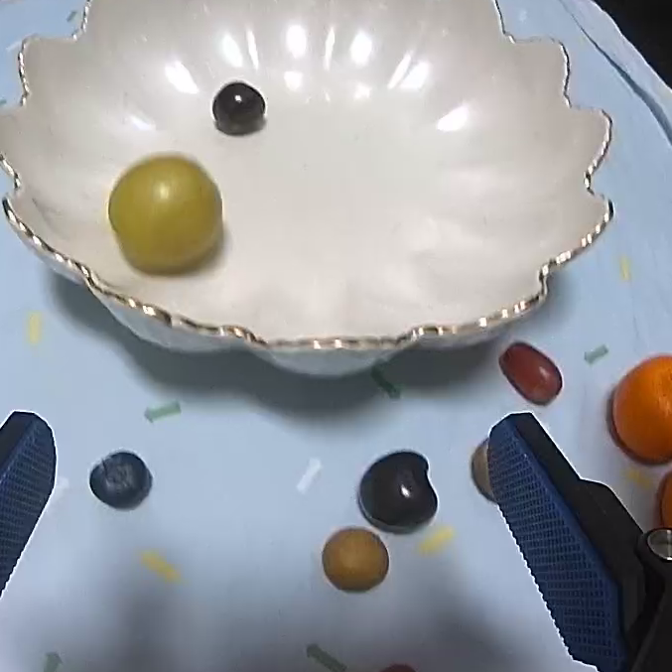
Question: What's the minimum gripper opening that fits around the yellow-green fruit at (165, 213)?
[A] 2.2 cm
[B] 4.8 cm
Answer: B

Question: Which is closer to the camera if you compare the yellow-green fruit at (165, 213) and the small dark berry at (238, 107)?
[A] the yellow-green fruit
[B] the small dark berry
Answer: A

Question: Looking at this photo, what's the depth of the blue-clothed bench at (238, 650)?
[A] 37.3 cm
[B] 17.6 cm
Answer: B

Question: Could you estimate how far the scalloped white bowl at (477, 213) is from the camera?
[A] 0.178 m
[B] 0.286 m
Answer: B

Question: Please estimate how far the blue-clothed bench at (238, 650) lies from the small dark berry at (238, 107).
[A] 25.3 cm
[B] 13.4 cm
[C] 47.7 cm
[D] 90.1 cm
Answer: A

